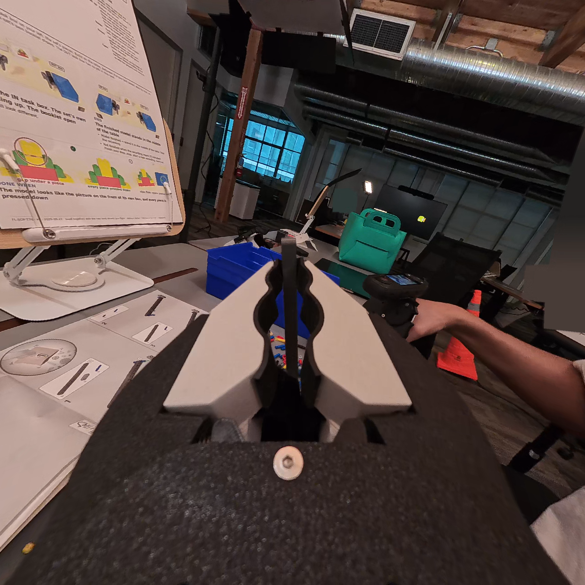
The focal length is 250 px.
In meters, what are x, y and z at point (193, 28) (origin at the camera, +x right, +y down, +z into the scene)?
(-1.619, -4.315, 4.006)

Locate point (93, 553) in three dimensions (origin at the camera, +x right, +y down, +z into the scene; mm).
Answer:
(-32, 41, 39)

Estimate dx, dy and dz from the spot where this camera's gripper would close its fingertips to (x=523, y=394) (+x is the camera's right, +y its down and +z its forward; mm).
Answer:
(360, 173, 229)

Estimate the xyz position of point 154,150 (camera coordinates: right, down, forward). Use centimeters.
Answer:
(-25.8, -26.7, 46.0)

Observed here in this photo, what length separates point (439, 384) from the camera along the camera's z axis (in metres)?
0.070

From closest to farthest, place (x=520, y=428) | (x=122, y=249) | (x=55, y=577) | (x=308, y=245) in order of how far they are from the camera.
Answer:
(x=55, y=577) < (x=122, y=249) < (x=308, y=245) < (x=520, y=428)

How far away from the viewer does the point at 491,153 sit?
488.0 centimetres

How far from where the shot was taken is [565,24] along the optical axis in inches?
103.43

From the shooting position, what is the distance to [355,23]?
8.880 feet

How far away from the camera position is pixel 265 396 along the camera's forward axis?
7.2cm

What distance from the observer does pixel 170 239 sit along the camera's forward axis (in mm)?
2871

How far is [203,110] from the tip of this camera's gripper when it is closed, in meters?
0.785

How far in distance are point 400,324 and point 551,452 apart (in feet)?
6.931

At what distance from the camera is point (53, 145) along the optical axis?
31.5 cm

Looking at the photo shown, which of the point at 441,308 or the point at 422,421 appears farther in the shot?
the point at 441,308

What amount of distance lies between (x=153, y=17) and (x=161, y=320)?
515.8cm

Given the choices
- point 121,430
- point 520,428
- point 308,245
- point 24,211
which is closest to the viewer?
point 121,430

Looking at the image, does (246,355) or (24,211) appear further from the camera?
(24,211)

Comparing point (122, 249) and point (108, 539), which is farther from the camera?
point (122, 249)

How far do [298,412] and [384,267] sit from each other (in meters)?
1.390

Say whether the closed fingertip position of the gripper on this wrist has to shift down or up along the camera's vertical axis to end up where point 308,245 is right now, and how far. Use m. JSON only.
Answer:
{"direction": "up", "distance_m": 0.285}

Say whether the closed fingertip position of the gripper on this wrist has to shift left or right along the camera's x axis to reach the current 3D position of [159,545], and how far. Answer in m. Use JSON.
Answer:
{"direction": "left", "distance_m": 0.022}

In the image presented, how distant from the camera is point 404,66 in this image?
2817 millimetres

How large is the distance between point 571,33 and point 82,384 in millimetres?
4519

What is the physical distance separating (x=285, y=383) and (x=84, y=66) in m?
0.522

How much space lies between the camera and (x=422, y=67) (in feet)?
9.017

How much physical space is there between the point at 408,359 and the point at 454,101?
585.2 centimetres
